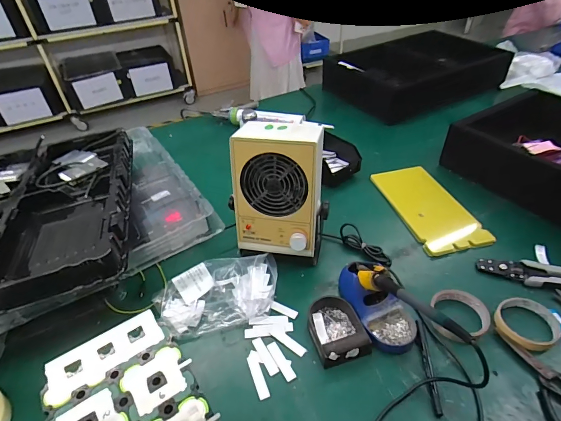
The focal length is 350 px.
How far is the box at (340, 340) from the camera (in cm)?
54.9
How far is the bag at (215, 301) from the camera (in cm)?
60.4
